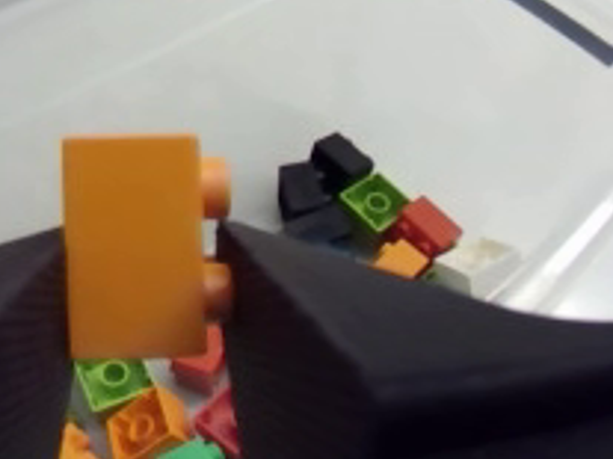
### What's the z-distance of pixel (374, 211) from the camera?
(a) 357 mm
(b) 781 mm
(c) 163 mm
(a)

### How long would a straight line from pixel (185, 321) to pixel (389, 137) be?
(a) 329 mm
(b) 151 mm
(a)

### How far away from the viewer does pixel (457, 247) sit?
(a) 1094 mm
(b) 605 mm
(c) 335 mm
(c)

### Is pixel (185, 321) nearer the camera than pixel (111, 13) is?
(a) No
(b) Yes
(b)

